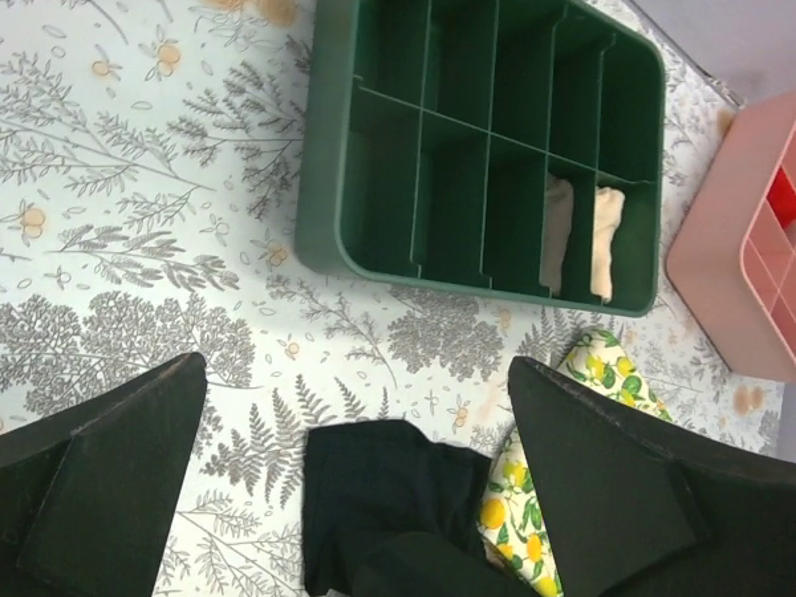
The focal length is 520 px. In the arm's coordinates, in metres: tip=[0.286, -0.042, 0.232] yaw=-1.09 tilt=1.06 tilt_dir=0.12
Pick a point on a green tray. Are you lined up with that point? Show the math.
Green tray: pixel (458, 92)
Spot straight below the gripper: (185, 353)
Offset right in the picture ≈ 0.185 m
Offset up in the picture ≈ 0.197 m
Picture right, in the arm's axes = (cos(yaw), sin(yaw)) = (cos(-1.09), sin(-1.09)) = (0.462, -0.887)
Picture up, in the arm's axes = (-sin(yaw), cos(yaw)) = (0.887, 0.462)
Move = offset right × picture right + offset up × picture up = 0.185 × (0.462, -0.887) + 0.197 × (0.887, 0.462) = (0.260, -0.073) m
Target = tip + move = (0.286, -0.042) + (0.260, -0.073) = (0.546, -0.115) m
Length of the move = √(0.260² + (-0.073)²) = 0.270 m
Lined up (within 0.02 m)? 0.270 ≥ 0.02, so no
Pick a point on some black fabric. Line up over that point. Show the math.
Black fabric: pixel (378, 483)
Spot straight below the gripper: (185, 353)
Offset right in the picture ≈ 0.136 m
Offset up in the picture ≈ -0.096 m
Picture right, in the arm's axes = (cos(yaw), sin(yaw)) = (cos(-1.09), sin(-1.09)) = (0.462, -0.887)
Picture up, in the arm's axes = (-sin(yaw), cos(yaw)) = (0.887, 0.462)
Move = offset right × picture right + offset up × picture up = 0.136 × (0.462, -0.887) + (-0.096) × (0.887, 0.462) = (-0.022, -0.165) m
Target = tip + move = (0.286, -0.042) + (-0.022, -0.165) = (0.264, -0.207) m
Length of the move = √((-0.022)² + (-0.165)²) = 0.166 m
Lined up before the move (within 0.02 m)? 0.166 ≥ 0.02, so no
